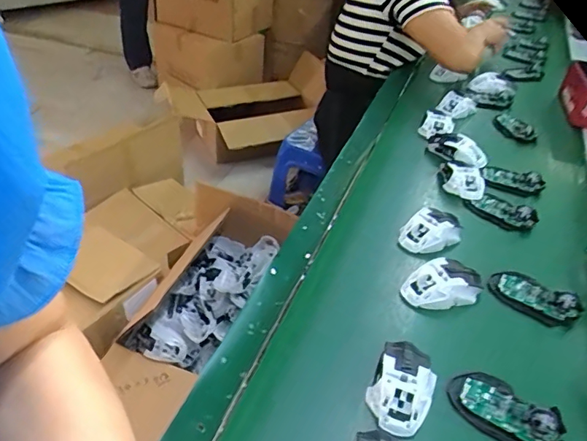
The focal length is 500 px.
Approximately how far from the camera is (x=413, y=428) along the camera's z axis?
53.6cm

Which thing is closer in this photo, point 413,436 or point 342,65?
point 413,436

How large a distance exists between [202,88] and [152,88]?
51.2cm

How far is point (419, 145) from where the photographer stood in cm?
104.4

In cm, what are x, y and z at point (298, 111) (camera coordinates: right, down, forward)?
(1.9, -44.5, 203.7)

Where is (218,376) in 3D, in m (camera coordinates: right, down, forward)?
(-0.087, 0.179, 0.568)

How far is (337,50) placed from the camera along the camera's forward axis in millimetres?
1324

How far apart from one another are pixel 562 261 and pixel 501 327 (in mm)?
196

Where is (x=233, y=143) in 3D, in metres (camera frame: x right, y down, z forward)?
(-0.253, -0.324, 2.081)

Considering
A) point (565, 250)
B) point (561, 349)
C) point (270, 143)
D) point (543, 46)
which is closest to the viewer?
point (561, 349)

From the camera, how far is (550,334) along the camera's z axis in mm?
679

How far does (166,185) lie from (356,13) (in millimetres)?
838

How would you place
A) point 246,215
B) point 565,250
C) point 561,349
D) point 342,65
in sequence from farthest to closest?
point 342,65
point 246,215
point 565,250
point 561,349

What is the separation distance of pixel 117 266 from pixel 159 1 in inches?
62.87

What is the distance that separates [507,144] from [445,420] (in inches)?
28.00

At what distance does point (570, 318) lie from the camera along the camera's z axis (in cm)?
68.0

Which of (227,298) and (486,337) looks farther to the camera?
(227,298)

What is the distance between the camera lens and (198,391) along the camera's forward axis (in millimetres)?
558

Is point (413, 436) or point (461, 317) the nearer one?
point (413, 436)

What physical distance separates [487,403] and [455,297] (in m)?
0.151

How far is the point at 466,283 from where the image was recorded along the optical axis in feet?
2.225

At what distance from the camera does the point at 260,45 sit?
2261mm

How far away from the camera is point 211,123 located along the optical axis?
2.107 m
